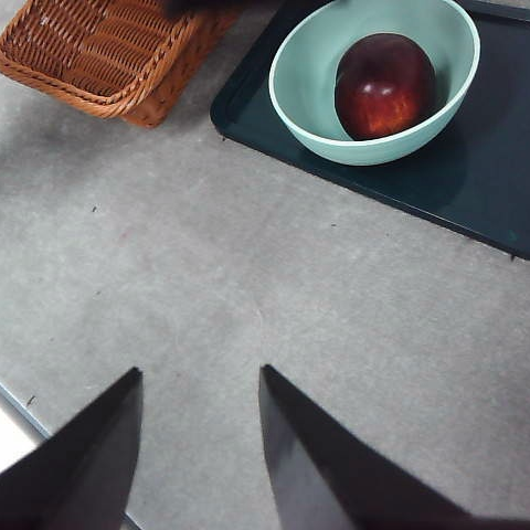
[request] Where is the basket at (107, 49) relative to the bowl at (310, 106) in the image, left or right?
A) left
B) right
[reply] A) left
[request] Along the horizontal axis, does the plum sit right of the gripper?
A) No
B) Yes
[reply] B) Yes
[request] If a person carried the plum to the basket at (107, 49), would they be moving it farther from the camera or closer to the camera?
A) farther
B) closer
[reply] A) farther
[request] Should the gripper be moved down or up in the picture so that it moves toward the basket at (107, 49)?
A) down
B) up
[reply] B) up
